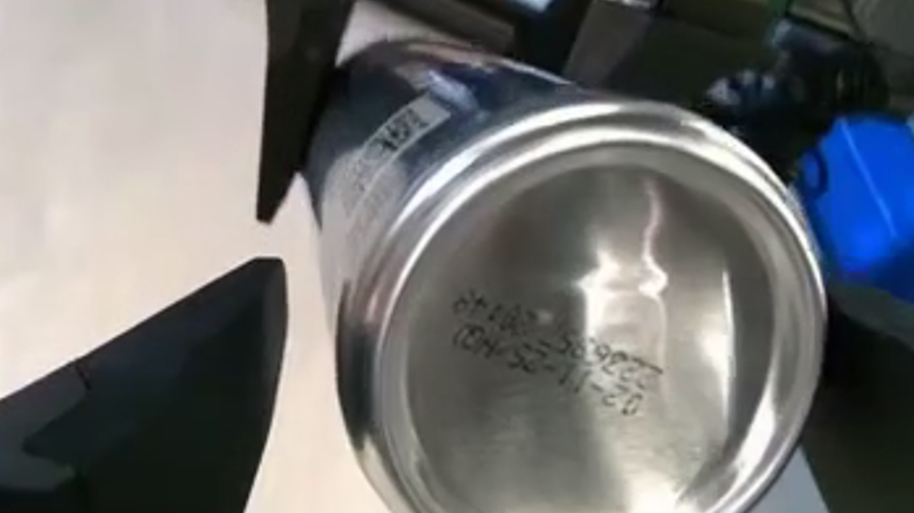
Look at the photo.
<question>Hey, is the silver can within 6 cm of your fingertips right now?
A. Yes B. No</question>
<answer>A.</answer>
